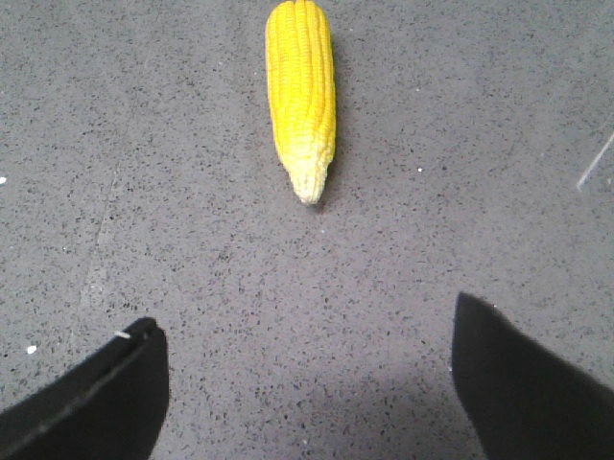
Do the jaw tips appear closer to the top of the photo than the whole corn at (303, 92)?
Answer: no
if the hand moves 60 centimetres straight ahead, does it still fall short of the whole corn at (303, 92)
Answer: no
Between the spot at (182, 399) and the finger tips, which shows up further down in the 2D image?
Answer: the spot at (182, 399)
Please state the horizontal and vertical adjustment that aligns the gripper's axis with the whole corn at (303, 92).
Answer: left by 0.5 centimetres / up by 3.9 centimetres
